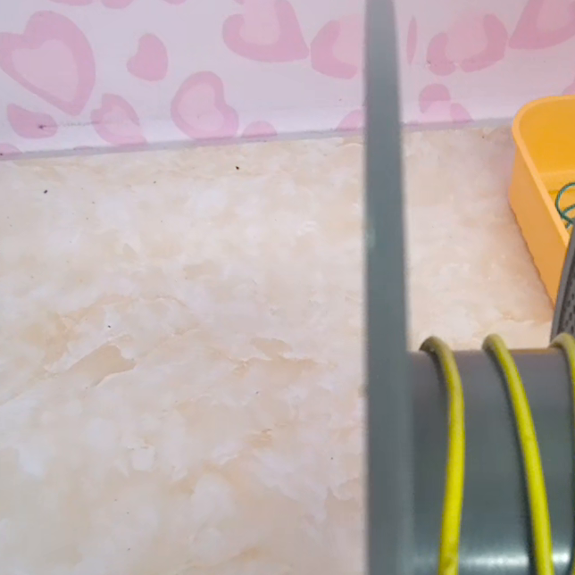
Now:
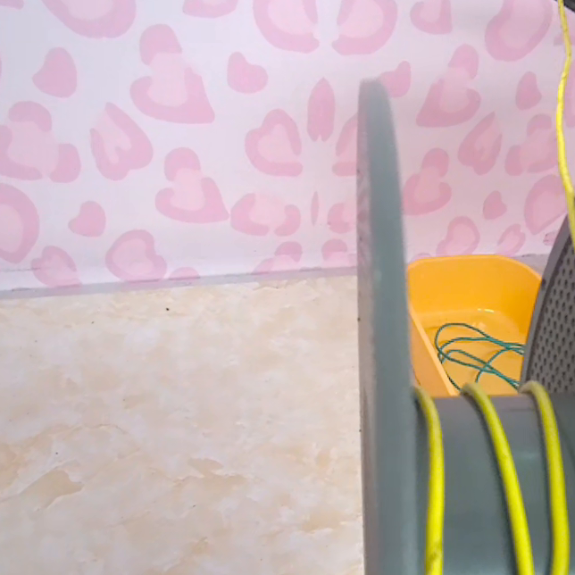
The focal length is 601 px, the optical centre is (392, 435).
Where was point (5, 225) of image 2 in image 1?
[59, 66]
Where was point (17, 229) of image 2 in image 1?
[72, 71]
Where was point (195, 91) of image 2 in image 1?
out of view
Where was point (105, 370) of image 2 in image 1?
[166, 235]
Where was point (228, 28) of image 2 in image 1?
out of view
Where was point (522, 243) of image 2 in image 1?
out of view
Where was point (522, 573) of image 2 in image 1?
moved
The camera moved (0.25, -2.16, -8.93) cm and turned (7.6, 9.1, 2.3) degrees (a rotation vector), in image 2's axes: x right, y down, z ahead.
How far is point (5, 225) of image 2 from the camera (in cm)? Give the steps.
In image 1: (59, 66)
Lens distortion: small, but non-square pixels can throw off triangulation
Depth by eye ≈ 56.6 cm
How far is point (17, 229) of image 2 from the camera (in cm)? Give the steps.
In image 1: (72, 71)
Lens distortion: small, but non-square pixels can throw off triangulation
Depth by eye ≈ 57.4 cm
